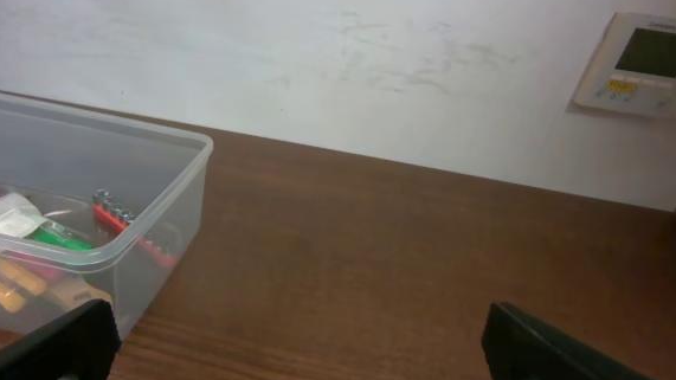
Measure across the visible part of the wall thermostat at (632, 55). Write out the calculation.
Real size ≈ 12.9 cm
Endpoints: (625, 112), (638, 14)
Size in pixels = √((638 - 625)² + (112 - 14)²) = 99 px
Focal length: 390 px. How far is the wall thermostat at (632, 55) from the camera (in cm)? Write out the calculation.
Distance = focal length × real size / size in pixels = 390 × 12.9 / 99 = 50.8 cm
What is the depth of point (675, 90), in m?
0.518
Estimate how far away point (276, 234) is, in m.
0.414
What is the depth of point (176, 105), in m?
0.643
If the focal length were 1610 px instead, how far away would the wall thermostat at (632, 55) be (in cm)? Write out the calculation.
Distance = focal length × real size / size in pixels = 1610 × 12.9 / 99 = 209.8 cm
